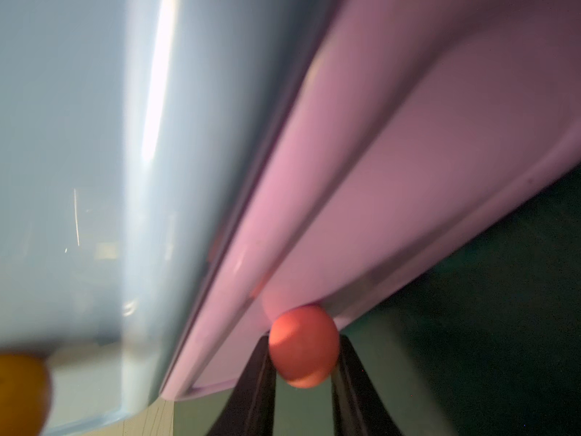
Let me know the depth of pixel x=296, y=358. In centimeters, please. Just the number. 7.7
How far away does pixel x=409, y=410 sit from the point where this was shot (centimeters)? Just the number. 9.1
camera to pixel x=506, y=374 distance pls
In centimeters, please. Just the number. 6.9
